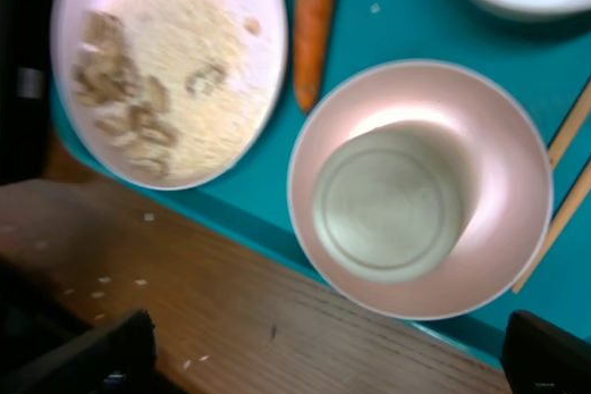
- How wide is the pale-pink plate from the gripper's point of view? A rough figure will do.
- 12 cm
- Which of the pale-pink plate and the small cup is at the front, depth-wise?
- The small cup
